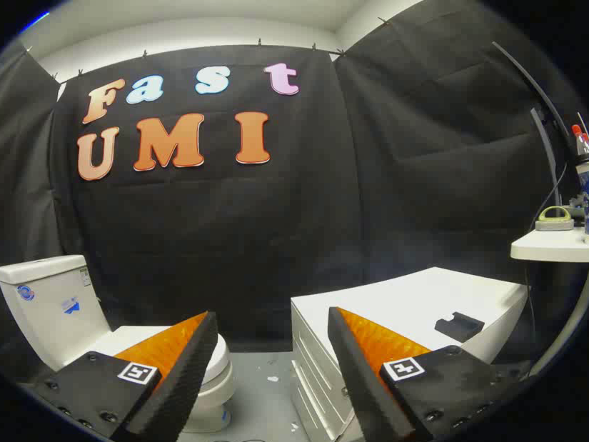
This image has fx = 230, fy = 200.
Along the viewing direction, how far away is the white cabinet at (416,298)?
49.8 cm

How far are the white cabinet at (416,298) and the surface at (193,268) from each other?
116.3 cm

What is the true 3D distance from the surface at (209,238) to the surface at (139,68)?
153.2 cm

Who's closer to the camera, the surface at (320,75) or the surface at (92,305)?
the surface at (92,305)

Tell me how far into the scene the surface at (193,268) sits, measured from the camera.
122.5 cm

